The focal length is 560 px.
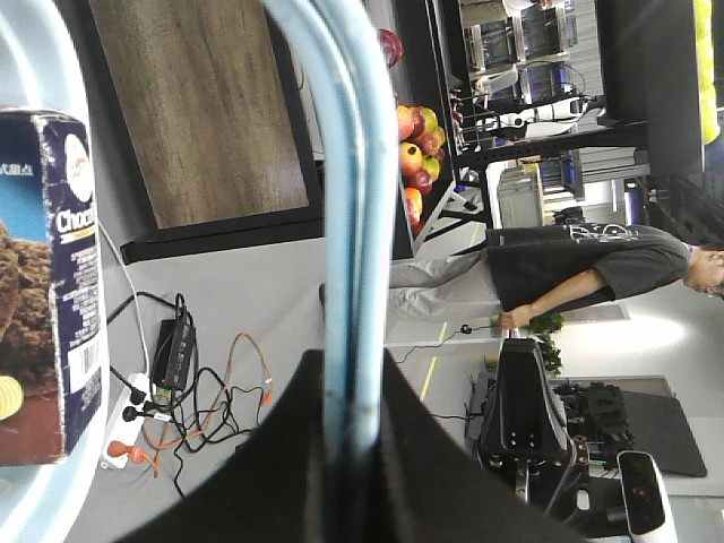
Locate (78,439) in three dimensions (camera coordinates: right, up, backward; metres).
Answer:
(-0.100, -0.071, -0.208)

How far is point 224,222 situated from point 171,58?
0.371m

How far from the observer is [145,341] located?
143.7cm

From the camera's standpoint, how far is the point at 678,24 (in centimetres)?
114.8

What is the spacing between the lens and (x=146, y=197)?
4.404 ft

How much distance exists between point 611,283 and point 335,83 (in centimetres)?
185.7

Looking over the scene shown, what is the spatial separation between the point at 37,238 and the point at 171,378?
4.409 ft

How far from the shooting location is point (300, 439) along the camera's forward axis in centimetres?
8.1

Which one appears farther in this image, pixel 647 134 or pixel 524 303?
pixel 524 303

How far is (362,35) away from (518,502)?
0.066 metres

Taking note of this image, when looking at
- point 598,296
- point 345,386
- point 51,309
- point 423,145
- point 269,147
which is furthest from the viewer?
point 598,296

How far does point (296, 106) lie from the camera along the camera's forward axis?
1152 mm

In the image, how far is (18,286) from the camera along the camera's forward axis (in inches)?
7.54

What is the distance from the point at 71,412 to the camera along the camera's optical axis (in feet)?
0.659

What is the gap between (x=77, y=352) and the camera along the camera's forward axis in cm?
20.5

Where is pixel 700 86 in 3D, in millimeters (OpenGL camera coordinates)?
(741, 339, -1184)

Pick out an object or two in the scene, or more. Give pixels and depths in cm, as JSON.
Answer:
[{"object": "handle", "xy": [351, 170], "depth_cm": 8.2}, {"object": "person", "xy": [588, 266], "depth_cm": 181.1}]

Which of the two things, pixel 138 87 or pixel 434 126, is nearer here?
pixel 138 87
